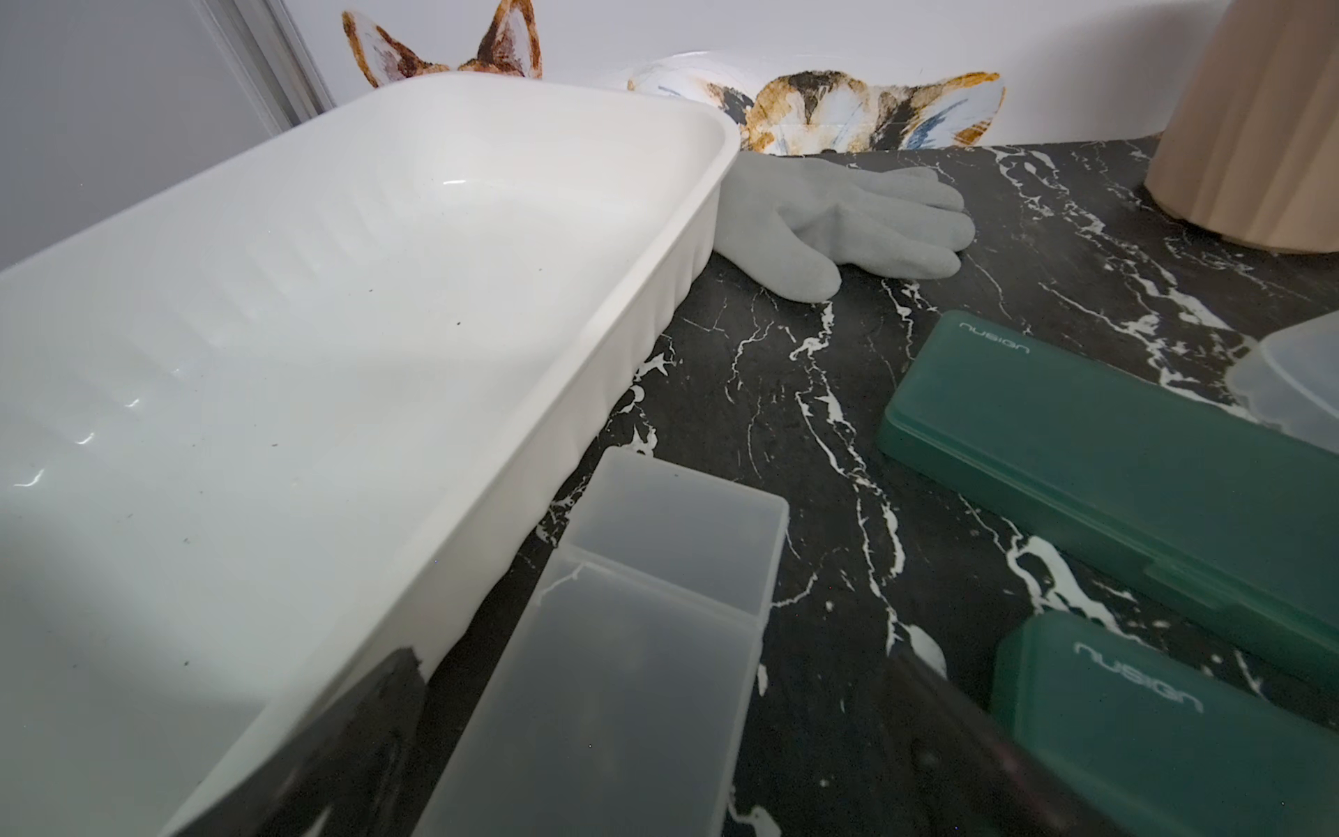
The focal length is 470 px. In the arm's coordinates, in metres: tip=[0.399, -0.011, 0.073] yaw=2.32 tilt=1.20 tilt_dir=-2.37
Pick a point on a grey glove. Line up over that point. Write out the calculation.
Grey glove: pixel (811, 216)
Going straight down, the gripper lands at: (664, 730)
Gap right in the image ≈ 0.090 m
Gap up in the image ≈ 0.232 m
Image right, in the arm's axes = (cos(yaw), sin(yaw)) = (cos(2.32), sin(2.32)) = (-0.681, 0.732)
Image up, in the arm's axes = (-sin(yaw), cos(yaw)) = (-0.732, -0.681)
Move = gap right × image right + gap up × image up = 0.090 × (-0.681, 0.732) + 0.232 × (-0.732, -0.681) = (-0.231, -0.092) m
Target = tip + move = (0.399, -0.011) + (-0.231, -0.092) = (0.168, -0.103) m
Length of the move = √((-0.231)² + (-0.092)²) = 0.249 m
Lined up before moving (within 0.02 m)? 0.249 ≥ 0.02, so no
